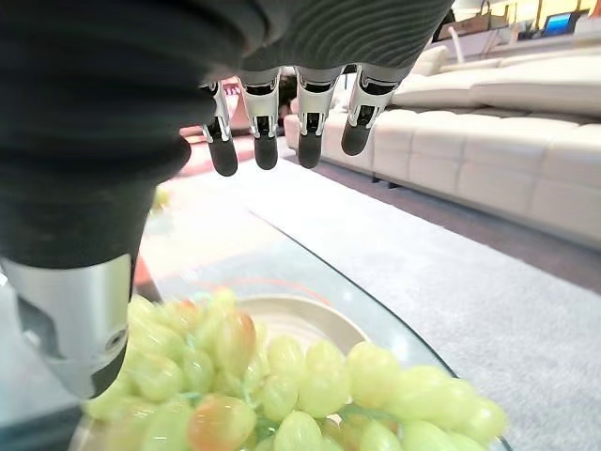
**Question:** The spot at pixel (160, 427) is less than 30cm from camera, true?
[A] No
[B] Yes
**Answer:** [B] Yes

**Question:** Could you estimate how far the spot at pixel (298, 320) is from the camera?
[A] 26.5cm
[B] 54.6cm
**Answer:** [A] 26.5cm

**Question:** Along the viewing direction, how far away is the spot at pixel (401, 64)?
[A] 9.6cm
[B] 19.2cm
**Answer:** [A] 9.6cm

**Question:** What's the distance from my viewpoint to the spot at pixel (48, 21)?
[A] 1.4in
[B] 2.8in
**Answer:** [A] 1.4in

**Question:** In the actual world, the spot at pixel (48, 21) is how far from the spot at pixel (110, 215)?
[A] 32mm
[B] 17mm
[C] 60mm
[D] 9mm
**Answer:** [A] 32mm

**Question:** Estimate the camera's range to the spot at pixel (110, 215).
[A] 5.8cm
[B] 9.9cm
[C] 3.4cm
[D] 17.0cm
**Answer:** [A] 5.8cm

